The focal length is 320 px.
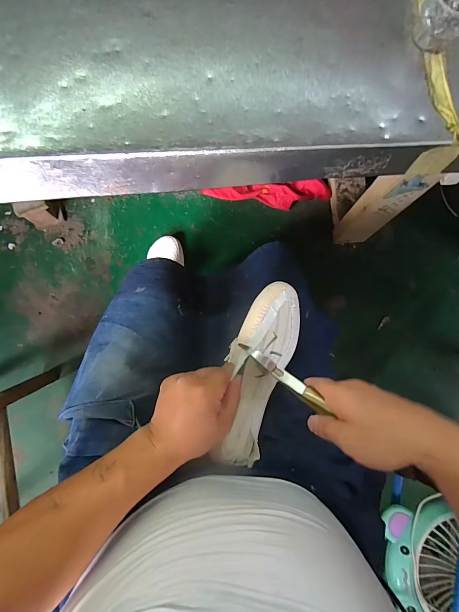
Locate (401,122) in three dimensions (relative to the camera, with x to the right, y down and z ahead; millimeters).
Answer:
(184, -197, 344)

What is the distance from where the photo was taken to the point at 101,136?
34.2cm

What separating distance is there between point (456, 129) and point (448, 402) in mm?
904

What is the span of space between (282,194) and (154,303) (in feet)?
2.334

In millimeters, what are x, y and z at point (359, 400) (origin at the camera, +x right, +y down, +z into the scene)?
(114, 83, 283)

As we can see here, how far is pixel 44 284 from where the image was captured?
1.022 metres

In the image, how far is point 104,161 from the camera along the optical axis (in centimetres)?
34.1

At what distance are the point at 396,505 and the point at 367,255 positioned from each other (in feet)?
2.263

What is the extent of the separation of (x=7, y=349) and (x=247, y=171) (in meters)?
1.028

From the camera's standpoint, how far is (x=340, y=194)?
0.976 metres

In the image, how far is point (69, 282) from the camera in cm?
102.1

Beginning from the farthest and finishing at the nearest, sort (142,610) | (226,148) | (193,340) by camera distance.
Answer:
(193,340)
(226,148)
(142,610)

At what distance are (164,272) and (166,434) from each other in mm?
266

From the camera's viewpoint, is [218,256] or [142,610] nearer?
[142,610]

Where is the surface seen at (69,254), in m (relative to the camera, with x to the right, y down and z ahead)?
(-0.517, -0.166, 1.039)

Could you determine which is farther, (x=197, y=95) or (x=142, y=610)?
(x=197, y=95)

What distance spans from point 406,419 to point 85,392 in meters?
0.376

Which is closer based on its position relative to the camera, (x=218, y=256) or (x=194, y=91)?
(x=194, y=91)

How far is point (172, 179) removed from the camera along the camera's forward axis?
360 mm

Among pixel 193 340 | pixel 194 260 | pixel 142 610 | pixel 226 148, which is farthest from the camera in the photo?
pixel 194 260

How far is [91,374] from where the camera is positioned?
0.445 metres

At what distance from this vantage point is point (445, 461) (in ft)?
0.815

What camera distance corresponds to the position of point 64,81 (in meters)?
0.349
